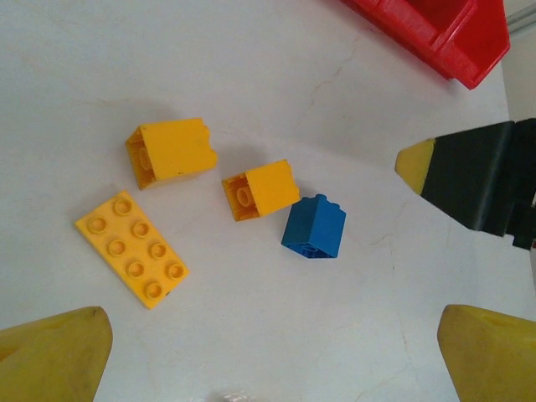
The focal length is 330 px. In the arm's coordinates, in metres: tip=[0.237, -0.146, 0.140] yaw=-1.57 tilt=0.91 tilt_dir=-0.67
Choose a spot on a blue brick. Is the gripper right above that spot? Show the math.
Blue brick: at (314, 226)
Where the gripper would land: (143, 300)
Gap right in the image ≈ 0.111 m
Gap up in the image ≈ 0.048 m
Image right, in the arm's axes = (cos(yaw), sin(yaw)) = (cos(-1.57), sin(-1.57)) = (0.001, -1.000)
Image up, in the arm's axes = (-sin(yaw), cos(yaw)) = (1.000, 0.001)
Move = gap right * image right + gap up * image up = 0.111 * (0.001, -1.000) + 0.048 * (1.000, 0.001) = (0.048, -0.111) m
Goal = tip + move = (0.237, -0.146) + (0.048, -0.111) = (0.285, -0.257) m
Distance to move = sqrt(0.048^2 + (-0.111)^2) = 0.121 m
Lined up (within 0.02 m)? 0.121 >= 0.02, so no
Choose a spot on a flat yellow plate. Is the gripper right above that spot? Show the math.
Flat yellow plate: at (131, 248)
Where the gripper would land: (143, 300)
Gap right in the image ≈ -0.010 m
Gap up in the image ≈ 0.028 m
Image right, in the arm's axes = (cos(yaw), sin(yaw)) = (cos(-1.57), sin(-1.57)) = (0.001, -1.000)
Image up, in the arm's axes = (-sin(yaw), cos(yaw)) = (1.000, 0.001)
Move = gap right * image right + gap up * image up = -0.010 * (0.001, -1.000) + 0.028 * (1.000, 0.001) = (0.028, 0.010) m
Goal = tip + move = (0.237, -0.146) + (0.028, 0.010) = (0.265, -0.136) m
Distance to move = sqrt(0.028^2 + 0.010^2) = 0.030 m
Lined up (within 0.02 m)? 0.030 >= 0.02, so no
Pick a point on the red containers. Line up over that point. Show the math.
Red containers: at (435, 29)
Where the gripper would land: (143, 300)
Gap right in the image ≈ 0.307 m
Gap up in the image ≈ 0.300 m
Image right, in the arm's axes = (cos(yaw), sin(yaw)) = (cos(-1.57), sin(-1.57)) = (0.001, -1.000)
Image up, in the arm's axes = (-sin(yaw), cos(yaw)) = (1.000, 0.001)
Move = gap right * image right + gap up * image up = 0.307 * (0.001, -1.000) + 0.300 * (1.000, 0.001) = (0.300, -0.307) m
Goal = tip + move = (0.237, -0.146) + (0.300, -0.307) = (0.537, -0.453) m
Distance to move = sqrt(0.300^2 + (-0.307)^2) = 0.429 m
Lined up before the move (within 0.02 m)? 0.429 >= 0.02, so no
